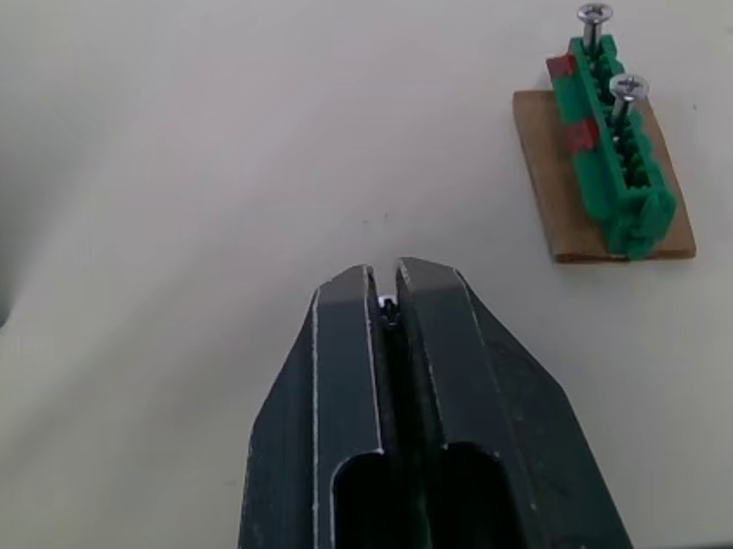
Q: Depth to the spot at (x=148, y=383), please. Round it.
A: 12 centimeters
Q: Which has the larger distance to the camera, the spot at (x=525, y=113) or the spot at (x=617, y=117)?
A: The spot at (x=525, y=113)
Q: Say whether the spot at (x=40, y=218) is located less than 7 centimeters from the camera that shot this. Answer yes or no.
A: No
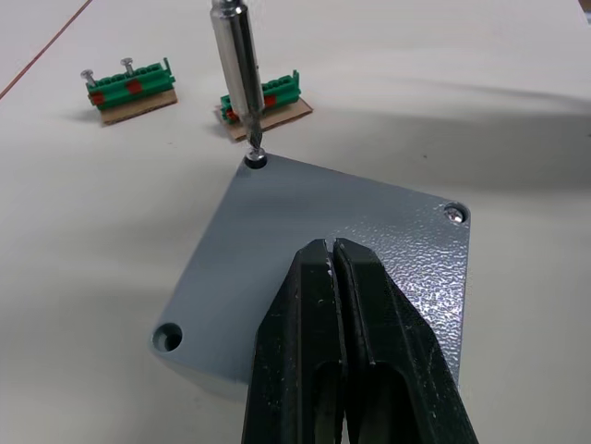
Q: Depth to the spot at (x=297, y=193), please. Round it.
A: 11 centimeters
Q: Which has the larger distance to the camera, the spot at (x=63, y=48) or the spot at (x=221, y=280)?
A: The spot at (x=63, y=48)
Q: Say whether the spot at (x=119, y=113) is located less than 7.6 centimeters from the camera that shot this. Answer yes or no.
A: No
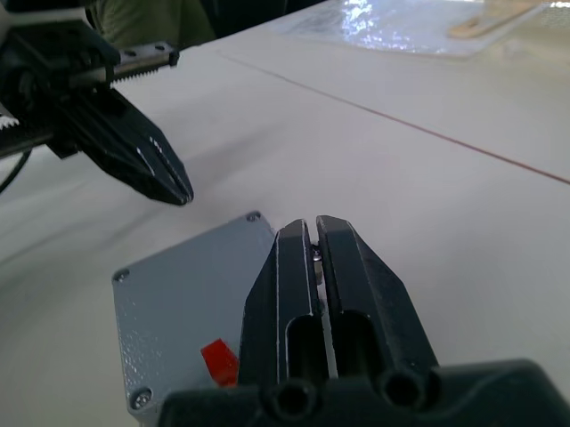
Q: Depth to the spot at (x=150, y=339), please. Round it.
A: 12 centimeters
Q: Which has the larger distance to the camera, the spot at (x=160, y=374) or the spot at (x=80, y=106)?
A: The spot at (x=80, y=106)
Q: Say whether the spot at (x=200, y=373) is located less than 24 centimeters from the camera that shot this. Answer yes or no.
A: Yes
